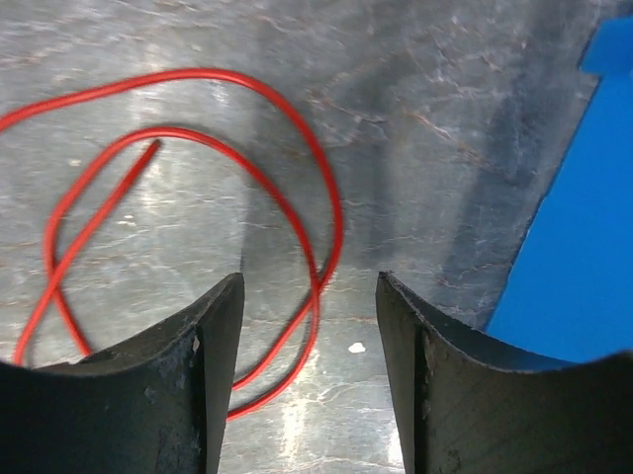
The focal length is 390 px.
Q: Give me the range from the camera to the spot at column 158, row 342. Give it in inches.
A: 3.4
Q: Estimate how far from the lens the spot at column 55, row 286 is. Give it in inches.
A: 6.0
Q: From this vantage point, how far off is the spot at column 44, row 18 in inches?
A: 4.6
Q: How far into the scene is the spot at column 45, row 256, counting from the camera in inches?
A: 5.8
Q: Measure how far the spot at column 45, row 256 and the spot at column 55, row 286 are from each other. Give it in inches.
A: 0.5
